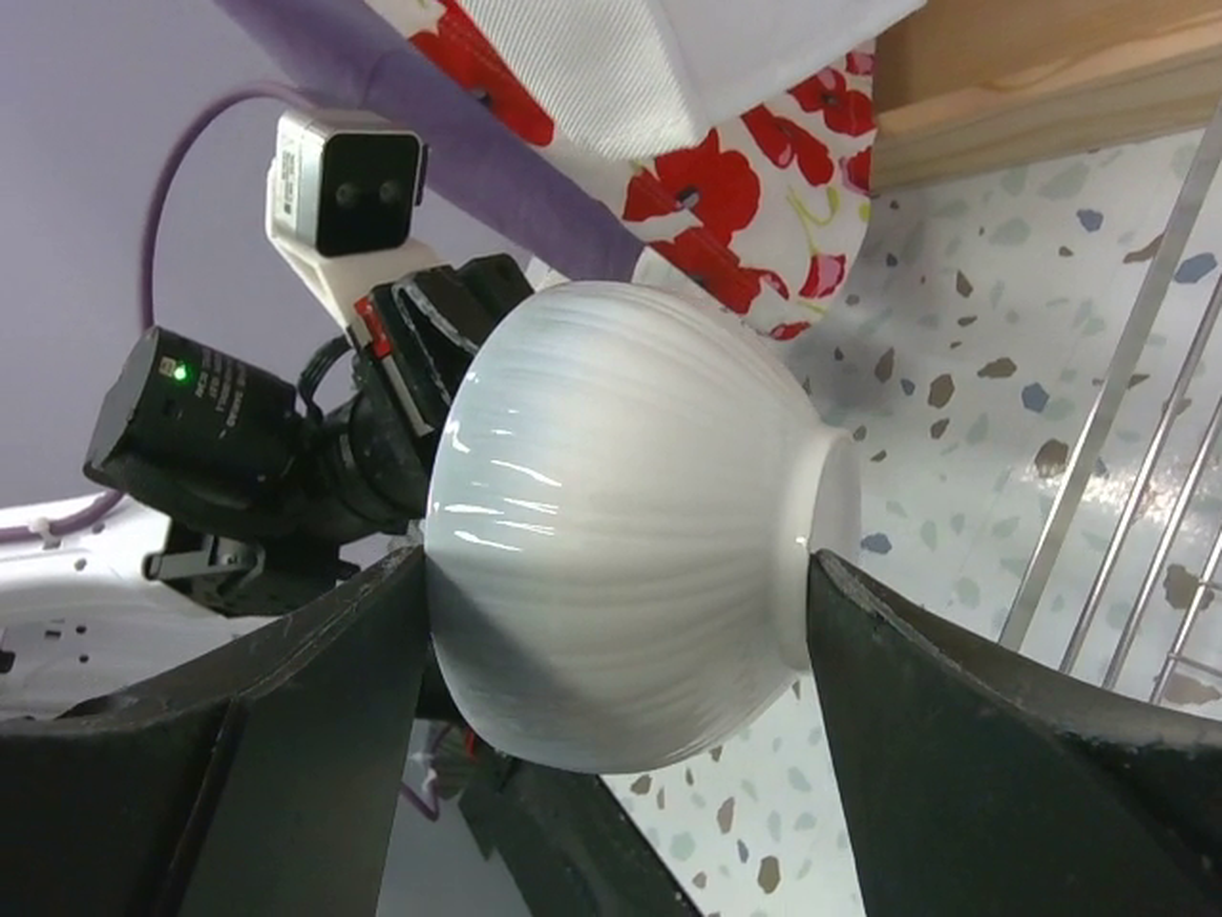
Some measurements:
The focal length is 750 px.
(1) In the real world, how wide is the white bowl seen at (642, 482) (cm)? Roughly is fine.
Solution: about 7 cm
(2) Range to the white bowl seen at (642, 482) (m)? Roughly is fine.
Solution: about 0.13 m
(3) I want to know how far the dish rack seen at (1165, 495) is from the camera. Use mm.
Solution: about 307 mm
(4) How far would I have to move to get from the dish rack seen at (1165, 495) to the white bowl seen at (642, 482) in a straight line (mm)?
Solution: about 284 mm
